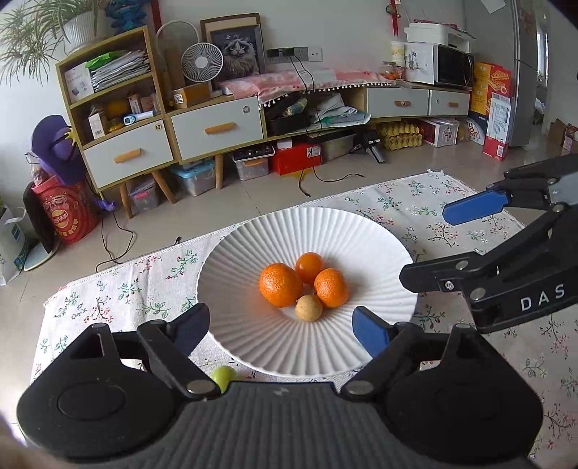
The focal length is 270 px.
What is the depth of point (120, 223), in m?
1.057
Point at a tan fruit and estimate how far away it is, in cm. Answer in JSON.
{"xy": [307, 308], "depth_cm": 23.3}
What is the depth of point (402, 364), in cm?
7.0
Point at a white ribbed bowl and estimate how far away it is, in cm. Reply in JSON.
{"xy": [263, 336], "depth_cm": 21.9}
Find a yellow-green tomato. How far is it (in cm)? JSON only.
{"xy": [223, 375], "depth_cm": 19.6}
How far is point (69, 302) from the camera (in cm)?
29.8
